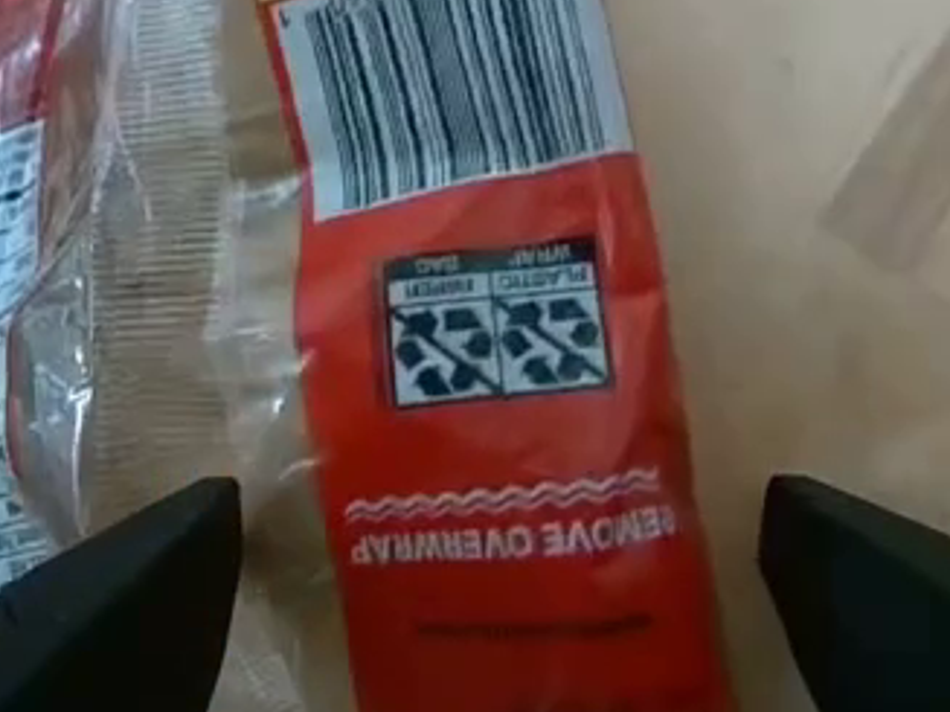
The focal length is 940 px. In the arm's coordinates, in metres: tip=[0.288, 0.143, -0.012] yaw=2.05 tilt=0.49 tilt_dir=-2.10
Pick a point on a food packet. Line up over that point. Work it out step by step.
Food packet: at (477, 251)
Where the gripper would land: (514, 509)
Error right in the picture: about -0.001 m
Error up in the picture: about 0.028 m
Picture right, in the arm's axes = (cos(yaw), sin(yaw)) = (cos(2.05), sin(2.05)) = (-0.461, 0.887)
Picture up, in the arm's axes = (-sin(yaw), cos(yaw)) = (-0.887, -0.461)
Move = error right * picture right + error up * picture up = -0.001 * (-0.461, 0.887) + 0.028 * (-0.887, -0.461) = (-0.024, -0.014) m
Target = tip + move = (0.288, 0.143) + (-0.024, -0.014) = (0.264, 0.129) m
Length of the move = sqrt((-0.024)^2 + (-0.014)^2) = 0.028 m
Lined up already (within 0.02 m)? 0.028 >= 0.02, so no
